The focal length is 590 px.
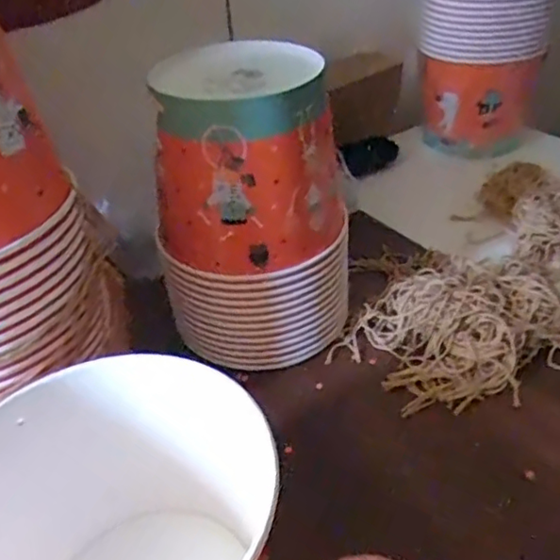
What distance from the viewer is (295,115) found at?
1.328 feet

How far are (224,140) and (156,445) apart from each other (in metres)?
0.203

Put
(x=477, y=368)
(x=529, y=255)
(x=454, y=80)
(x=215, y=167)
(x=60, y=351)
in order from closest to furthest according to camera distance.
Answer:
(x=60, y=351) → (x=215, y=167) → (x=477, y=368) → (x=529, y=255) → (x=454, y=80)

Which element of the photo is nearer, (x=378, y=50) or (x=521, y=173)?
(x=521, y=173)

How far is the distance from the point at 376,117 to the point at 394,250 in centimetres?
30.2

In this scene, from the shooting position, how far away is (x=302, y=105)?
0.406 meters

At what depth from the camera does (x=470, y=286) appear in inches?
20.45

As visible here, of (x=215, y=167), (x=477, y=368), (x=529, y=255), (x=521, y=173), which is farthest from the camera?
(x=521, y=173)

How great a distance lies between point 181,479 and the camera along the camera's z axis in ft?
1.252

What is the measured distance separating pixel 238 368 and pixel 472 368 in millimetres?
212

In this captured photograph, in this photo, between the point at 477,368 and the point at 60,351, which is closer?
the point at 60,351

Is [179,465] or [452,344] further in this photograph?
[452,344]

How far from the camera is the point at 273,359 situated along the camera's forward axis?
1.819 ft

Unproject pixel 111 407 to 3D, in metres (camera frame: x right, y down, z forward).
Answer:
(-0.100, 0.076, 0.352)

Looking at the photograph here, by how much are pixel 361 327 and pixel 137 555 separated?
0.866ft

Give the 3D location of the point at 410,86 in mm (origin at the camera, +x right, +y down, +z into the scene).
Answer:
(174, -258, 789)

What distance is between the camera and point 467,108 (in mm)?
803

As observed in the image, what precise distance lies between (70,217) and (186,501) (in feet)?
0.649

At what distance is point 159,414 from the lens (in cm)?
35.2

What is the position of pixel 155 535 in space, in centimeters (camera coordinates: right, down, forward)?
(-8.2, 16.8, 38.8)

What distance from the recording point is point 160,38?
2.312 feet

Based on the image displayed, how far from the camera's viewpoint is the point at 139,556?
0.382 metres

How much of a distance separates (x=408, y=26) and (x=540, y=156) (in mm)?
262
